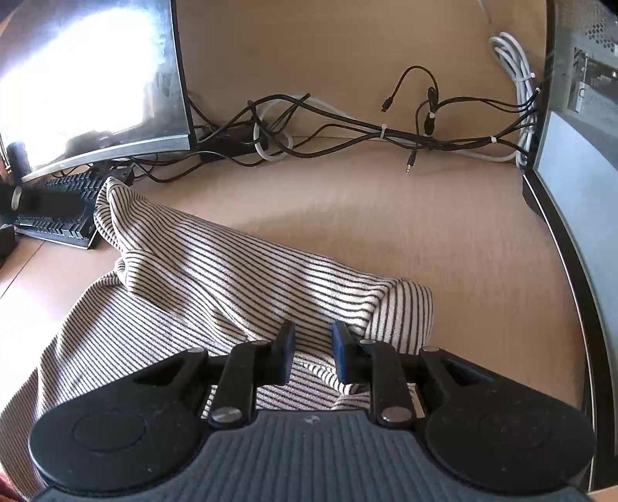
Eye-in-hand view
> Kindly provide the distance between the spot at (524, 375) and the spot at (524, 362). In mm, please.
10 mm
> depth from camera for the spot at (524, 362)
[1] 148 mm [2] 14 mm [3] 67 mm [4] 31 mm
1
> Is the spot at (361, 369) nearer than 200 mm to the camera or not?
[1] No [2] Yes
2
